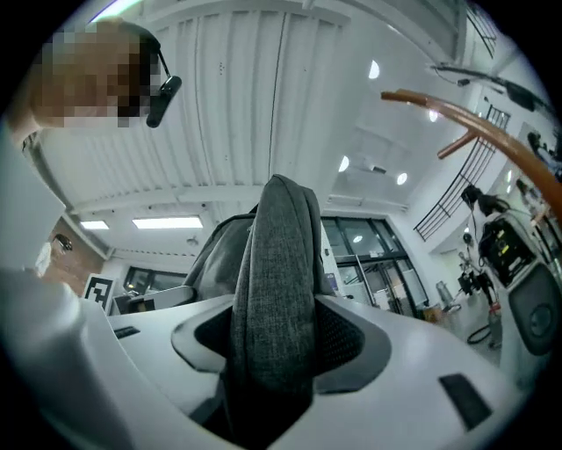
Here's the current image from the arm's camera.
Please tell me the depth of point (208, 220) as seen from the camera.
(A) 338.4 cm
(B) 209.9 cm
B

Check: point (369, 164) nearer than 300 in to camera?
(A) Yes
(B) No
A

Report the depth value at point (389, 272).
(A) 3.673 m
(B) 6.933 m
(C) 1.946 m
A

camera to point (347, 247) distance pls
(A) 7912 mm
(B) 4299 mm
B

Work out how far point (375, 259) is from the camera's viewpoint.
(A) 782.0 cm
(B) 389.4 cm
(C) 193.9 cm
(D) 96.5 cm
B

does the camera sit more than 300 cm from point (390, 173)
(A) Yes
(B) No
A

